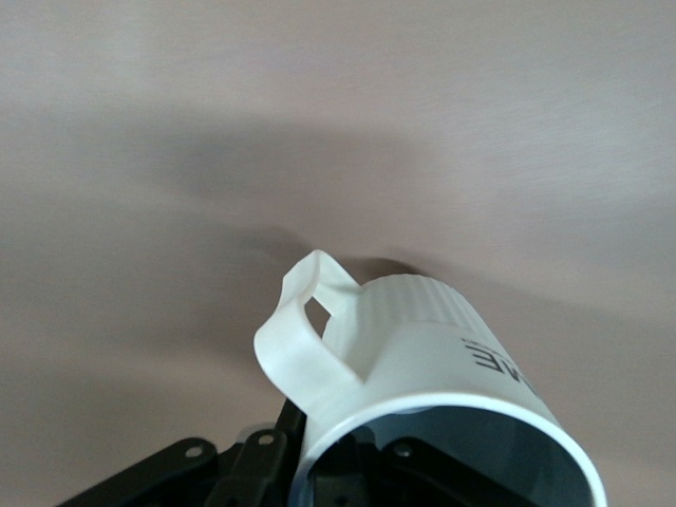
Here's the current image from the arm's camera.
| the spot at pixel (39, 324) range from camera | 25 centimeters |
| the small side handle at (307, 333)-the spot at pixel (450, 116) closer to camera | The small side handle at (307, 333) |
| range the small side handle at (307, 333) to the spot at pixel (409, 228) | 11 centimeters |
